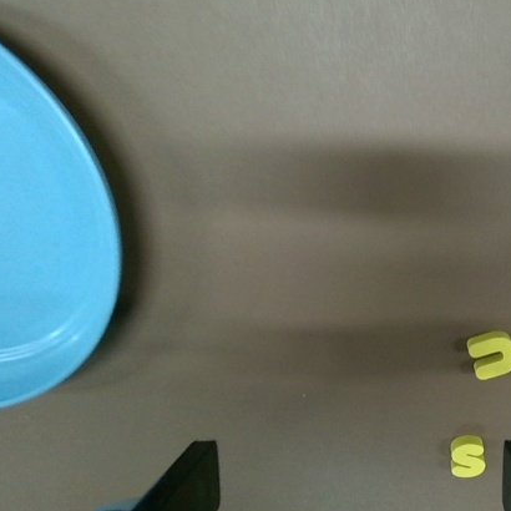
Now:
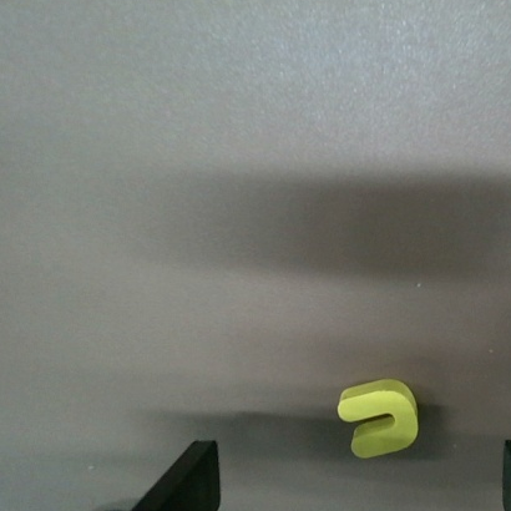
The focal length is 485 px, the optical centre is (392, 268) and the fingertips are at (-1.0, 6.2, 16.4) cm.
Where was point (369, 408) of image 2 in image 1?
[487, 349]
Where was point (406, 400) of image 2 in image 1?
[510, 342]
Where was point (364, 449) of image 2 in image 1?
[483, 374]
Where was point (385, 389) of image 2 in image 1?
[496, 336]
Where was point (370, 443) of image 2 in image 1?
[488, 370]
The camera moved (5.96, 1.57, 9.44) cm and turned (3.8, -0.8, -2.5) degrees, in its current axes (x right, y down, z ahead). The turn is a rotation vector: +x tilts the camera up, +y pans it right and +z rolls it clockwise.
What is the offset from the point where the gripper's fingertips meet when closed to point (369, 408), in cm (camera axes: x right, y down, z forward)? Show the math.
In image 1: (487, 349)
Lens distortion: small
Corrected for the turn = (487, 349) rotated by (-3.8, 0.8, 2.5) degrees = (491, 387)
Disparity in x = 491 − 369 = 122 px
Pixels from centre = 491 − 392 = 99 px
Depth = (focal length × move right − pixels from centre × move ahead) ÷ disparity = (485 × 5.96 − 99 × 9.44) ÷ 122 = (2890.6 − 934.56) ÷ 122 = 1956.04 ÷ 122 = 16.0 cm
Right of the camera = (x − centre x) × depth ÷ focal length = (369 − 392) × 16.0 ÷ 485 = -0.8 cm
Down from the camera = (y − centre y) × depth ÷ focal length = (408 − 268) × 16.0 ÷ 485 = 4.6 cm
From the fingertips = (right, down, depth) − fingertips = (-0.8, 4.6, 16.0) − (-1.0, 6.2, 16.4) = (0.2, -1.6, -0.4) cm
Between the fingers? maybe
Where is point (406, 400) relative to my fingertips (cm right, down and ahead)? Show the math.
In image 1: (510, 342)
Lens distortion: small
Corrected for the turn = (510, 342) rotated by (-3.8, 0.8, 2.5) degrees = (515, 381)
Disparity in x = 515 − 406 = 109 px
Pixels from centre = 515 − 392 = 123 px
Depth = (focal length × move right − pixels from centre × move ahead) ÷ disparity = (485 × 5.96 − 123 × 9.44) ÷ 109 = (2890.6 − 1161.12) ÷ 109 = 1729.48 ÷ 109 = 15.9 cm
Right of the camera = (x − centre x) × depth ÷ focal length = (406 − 392) × 15.9 ÷ 485 = 0.5 cm
Down from the camera = (y − centre y) × depth ÷ focal length = (400 − 268) × 15.9 ÷ 485 = 4.3 cm
From the fingertips = (right, down, depth) − fingertips = (0.5, 4.3, 15.9) − (-1.0, 6.2, 16.4) = (1.5, -1.9, -0.5) cm
Between the fingers? no
